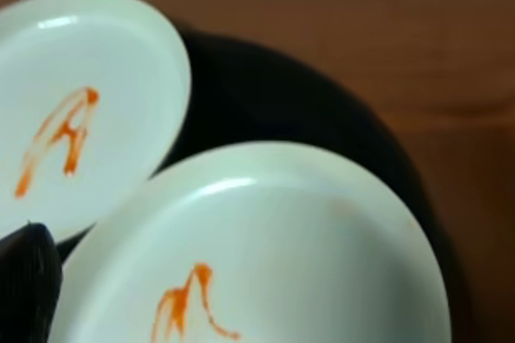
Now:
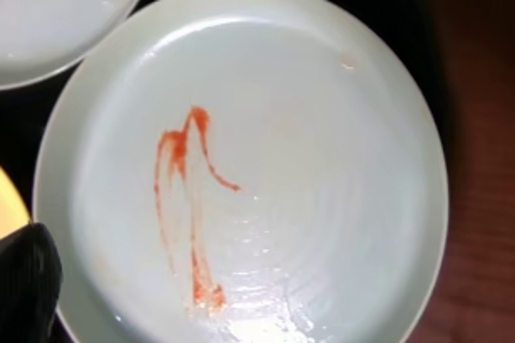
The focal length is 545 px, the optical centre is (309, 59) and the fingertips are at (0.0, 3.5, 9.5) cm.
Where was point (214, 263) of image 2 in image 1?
out of view
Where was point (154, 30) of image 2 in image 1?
[165, 197]
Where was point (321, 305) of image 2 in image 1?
out of view
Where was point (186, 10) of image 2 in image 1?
[197, 176]
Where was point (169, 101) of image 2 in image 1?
[173, 261]
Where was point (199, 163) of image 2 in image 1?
[199, 315]
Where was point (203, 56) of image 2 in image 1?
[210, 218]
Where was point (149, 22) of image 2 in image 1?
[161, 188]
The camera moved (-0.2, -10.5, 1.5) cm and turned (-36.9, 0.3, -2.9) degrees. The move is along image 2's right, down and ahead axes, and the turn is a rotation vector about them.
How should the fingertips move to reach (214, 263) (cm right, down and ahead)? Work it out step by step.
Same point in image 1: out of view, so can't triangulate
Estimated depth ≈ 24.6 cm
Right of the camera = (x - centre x) × depth / focal length = (214 - 309) × 24.6 / 545 = -4.3 cm
Down from the camera = (y - centre y) × depth / focal length = (263 - 59) × 24.6 / 545 = 9.2 cm
Offset = (right, down, depth) - fingertips = (-4.3, 9.2, 24.6) - (0.0, 3.5, 9.5) = (-4.3, 5.7, 15.1) cm
If I closed now, would that point be between the fingertips? no
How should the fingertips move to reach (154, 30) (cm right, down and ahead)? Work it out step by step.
Same point in image 1: (165, 197)
Lens distortion: small
Without the rotation = (165, 197) rotated by (36.9, -0.3, 2.9) degrees = (156, -177)
Parallax in y = -177 - 30 = -207 px
Pixels from centre = -177 - 59 = -236 px
Depth = (focal length × move down - pixels from centre × move ahead) / parallax = (545 × (-10.5) - (-236) × 1.5) / (-207) = (-5722.5 - (-354)) / (-207) = -5368.5 / (-207) = 25.9 cm
Right of the camera = (x - centre x) × depth / focal length = (154 - 309) × 25.9 / 545 = -7.4 cm
Down from the camera = (y - centre y) × depth / focal length = (30 - 59) × 25.9 / 545 = -1.4 cm
Offset = (right, down, depth) - fingertips = (-7.4, -1.4, 25.9) - (0.0, 3.5, 9.5) = (-7.4, -4.9, 16.4) cm
If I closed now, would that point be between the fingertips? no
